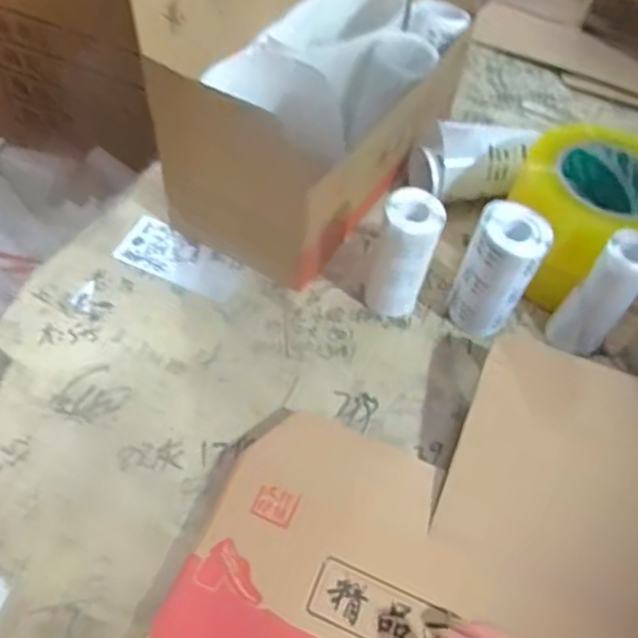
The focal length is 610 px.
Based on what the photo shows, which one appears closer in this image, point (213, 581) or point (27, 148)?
point (213, 581)

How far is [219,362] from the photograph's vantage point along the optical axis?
1.429 feet

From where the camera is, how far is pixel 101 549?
358mm

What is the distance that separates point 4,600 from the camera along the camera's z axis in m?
0.339

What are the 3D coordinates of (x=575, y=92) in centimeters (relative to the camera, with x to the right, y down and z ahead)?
(29.1, -25.7, 68.9)

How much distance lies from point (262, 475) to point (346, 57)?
13.94 inches

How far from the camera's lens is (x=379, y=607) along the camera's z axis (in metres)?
0.343

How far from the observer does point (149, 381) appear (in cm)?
42.5

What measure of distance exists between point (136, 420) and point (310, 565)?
0.491 ft

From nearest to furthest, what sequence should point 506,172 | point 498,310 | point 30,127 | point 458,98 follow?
point 498,310, point 506,172, point 458,98, point 30,127

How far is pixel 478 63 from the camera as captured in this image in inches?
27.93

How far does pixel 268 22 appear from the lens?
0.496 metres

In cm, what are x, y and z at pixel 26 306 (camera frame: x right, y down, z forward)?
(-21.2, -0.9, 44.0)

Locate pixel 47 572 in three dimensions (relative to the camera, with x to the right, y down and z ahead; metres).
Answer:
(-0.156, 0.146, 0.349)

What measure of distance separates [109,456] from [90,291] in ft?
0.449

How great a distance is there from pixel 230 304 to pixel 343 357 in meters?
0.097

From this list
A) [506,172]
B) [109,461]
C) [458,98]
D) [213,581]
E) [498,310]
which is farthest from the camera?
[458,98]

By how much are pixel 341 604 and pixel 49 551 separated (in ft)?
0.567

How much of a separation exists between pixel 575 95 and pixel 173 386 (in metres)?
0.561

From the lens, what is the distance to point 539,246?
39.7cm

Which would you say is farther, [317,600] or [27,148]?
[27,148]

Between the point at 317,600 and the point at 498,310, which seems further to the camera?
the point at 498,310

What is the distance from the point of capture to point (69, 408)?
1.335 feet
